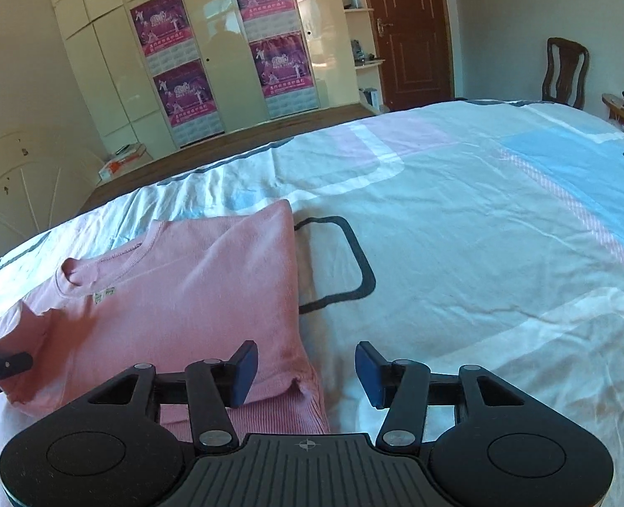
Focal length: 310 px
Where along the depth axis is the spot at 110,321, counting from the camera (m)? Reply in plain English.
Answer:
About 0.257 m.
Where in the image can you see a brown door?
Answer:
408,42
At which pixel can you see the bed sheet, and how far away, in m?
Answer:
475,243, 0.238 m
